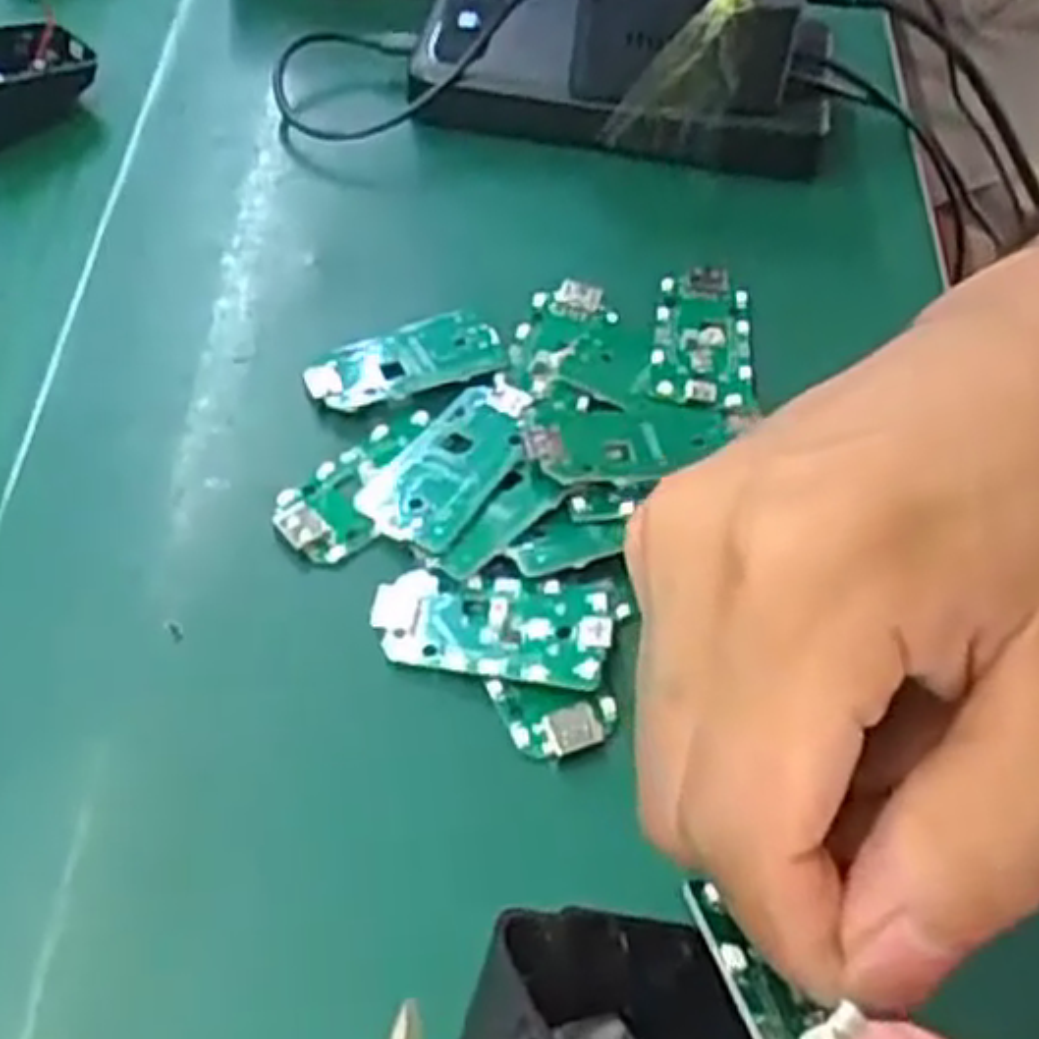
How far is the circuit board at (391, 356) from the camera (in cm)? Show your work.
Edges: (305, 390), (500, 336)
Real span: about 6.5 cm
Apparent span = sqrt((500 - 305)^2 + (390 - 336)^2) = 202 px
Focal length: about 1340 px
Depth = focal length * real span / apparent span = 1340 * 6.5 / 202 = 43.1 cm
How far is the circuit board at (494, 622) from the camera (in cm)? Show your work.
Edges: (370, 616), (615, 641)
Real span: about 6.8 cm
Apparent span = sqrt((615 - 370)^2 + (641 - 616)^2) = 246 px
Depth = focal length * real span / apparent span = 1340 * 6.8 / 246 = 37.0 cm
